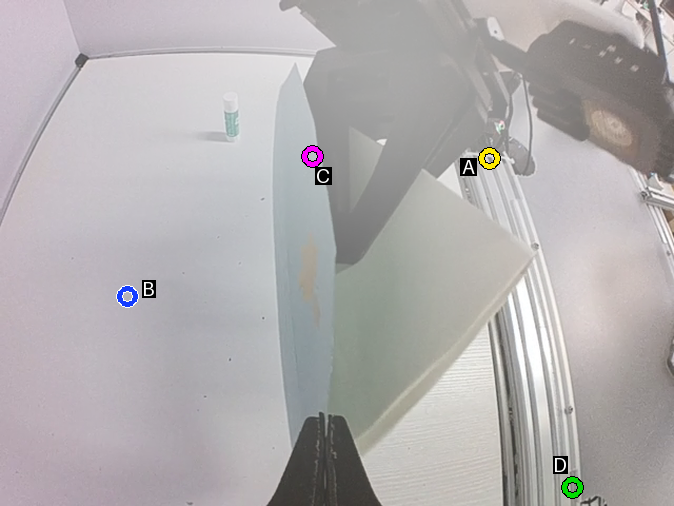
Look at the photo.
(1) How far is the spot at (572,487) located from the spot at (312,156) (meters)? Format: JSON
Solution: {"answer_m": 0.512}
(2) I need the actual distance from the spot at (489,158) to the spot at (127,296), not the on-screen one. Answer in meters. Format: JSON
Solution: {"answer_m": 0.573}
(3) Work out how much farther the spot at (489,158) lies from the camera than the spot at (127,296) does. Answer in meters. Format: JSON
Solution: {"answer_m": 0.172}
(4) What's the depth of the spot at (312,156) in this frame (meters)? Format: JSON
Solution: {"answer_m": 0.124}
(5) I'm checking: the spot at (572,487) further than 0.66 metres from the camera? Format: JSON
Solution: {"answer": false}
